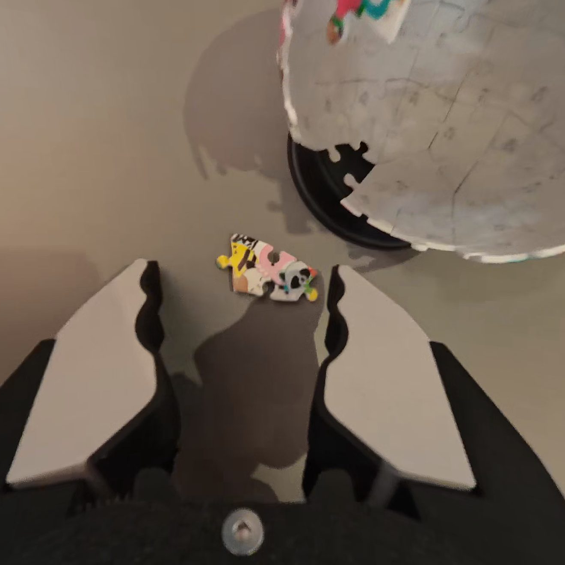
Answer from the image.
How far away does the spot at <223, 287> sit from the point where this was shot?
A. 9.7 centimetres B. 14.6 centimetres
B

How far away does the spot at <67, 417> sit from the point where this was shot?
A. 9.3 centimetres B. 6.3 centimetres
B

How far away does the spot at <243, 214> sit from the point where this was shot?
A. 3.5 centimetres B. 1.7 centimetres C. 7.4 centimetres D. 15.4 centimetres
D

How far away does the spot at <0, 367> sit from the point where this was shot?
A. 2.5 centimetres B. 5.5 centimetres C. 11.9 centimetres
C

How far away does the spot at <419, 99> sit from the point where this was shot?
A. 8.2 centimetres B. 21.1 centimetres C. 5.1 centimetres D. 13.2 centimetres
A

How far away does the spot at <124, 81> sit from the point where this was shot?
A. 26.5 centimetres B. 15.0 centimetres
B

